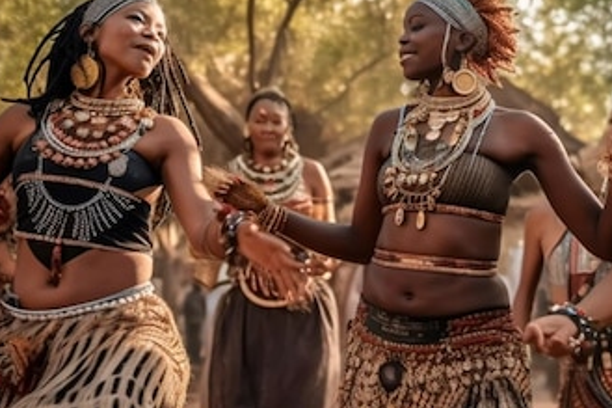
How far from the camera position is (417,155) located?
183 inches

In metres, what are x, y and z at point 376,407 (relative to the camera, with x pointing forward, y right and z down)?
(4.52, 0.24, 0.68)

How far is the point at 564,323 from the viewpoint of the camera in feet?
12.6

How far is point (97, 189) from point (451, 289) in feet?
4.01

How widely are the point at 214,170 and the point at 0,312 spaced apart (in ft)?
2.88

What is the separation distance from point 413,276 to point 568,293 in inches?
91.3

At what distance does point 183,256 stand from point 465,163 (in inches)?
919

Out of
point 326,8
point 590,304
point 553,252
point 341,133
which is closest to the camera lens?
point 590,304

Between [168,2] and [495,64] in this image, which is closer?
[495,64]

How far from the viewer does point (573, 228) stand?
15.0 ft

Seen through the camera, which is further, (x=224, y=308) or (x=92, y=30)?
(x=224, y=308)

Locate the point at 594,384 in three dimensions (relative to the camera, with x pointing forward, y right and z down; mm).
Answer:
(6224, 1351, 847)

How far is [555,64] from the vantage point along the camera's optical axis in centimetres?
3911

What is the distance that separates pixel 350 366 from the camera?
185 inches

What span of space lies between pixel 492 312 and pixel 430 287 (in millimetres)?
228

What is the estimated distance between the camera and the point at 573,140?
757 inches

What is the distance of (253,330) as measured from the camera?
735 centimetres

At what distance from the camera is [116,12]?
4.78m

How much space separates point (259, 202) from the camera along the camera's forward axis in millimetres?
4619

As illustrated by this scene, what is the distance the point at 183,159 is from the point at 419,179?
0.80 m

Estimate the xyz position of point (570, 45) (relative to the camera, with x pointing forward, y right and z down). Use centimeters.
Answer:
(3893, 770, -462)

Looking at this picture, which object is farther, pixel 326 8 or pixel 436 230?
pixel 326 8

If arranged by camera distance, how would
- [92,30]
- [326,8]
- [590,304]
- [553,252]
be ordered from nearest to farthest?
1. [590,304]
2. [92,30]
3. [553,252]
4. [326,8]
